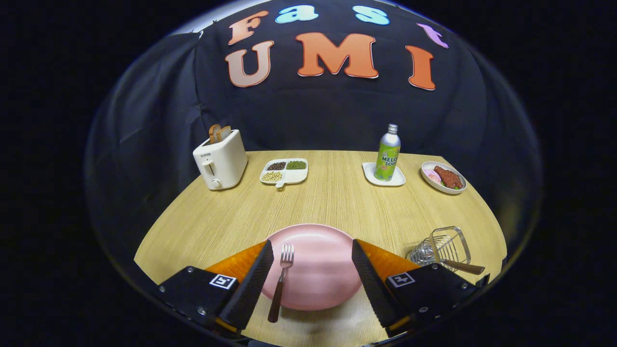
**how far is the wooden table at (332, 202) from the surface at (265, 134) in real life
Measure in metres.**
approximately 0.604 metres

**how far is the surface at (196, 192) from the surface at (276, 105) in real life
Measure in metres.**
approximately 0.574 metres

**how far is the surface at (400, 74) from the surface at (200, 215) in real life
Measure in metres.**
approximately 0.994 metres

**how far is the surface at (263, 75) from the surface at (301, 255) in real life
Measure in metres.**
approximately 0.840 metres

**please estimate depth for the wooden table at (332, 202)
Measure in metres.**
approximately 0.410 metres

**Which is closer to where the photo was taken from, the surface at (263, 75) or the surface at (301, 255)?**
the surface at (301, 255)

